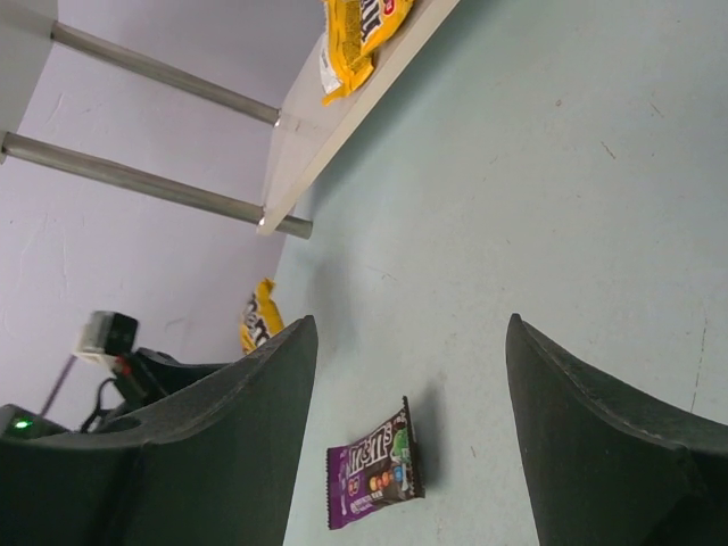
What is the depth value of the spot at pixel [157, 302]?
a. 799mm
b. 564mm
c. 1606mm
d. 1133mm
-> a
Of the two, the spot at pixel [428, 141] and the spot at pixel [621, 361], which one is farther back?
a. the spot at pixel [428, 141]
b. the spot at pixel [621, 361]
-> a
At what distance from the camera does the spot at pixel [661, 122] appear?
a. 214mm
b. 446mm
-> a
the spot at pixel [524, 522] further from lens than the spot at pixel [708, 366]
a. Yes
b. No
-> a
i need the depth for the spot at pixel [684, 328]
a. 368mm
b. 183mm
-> b
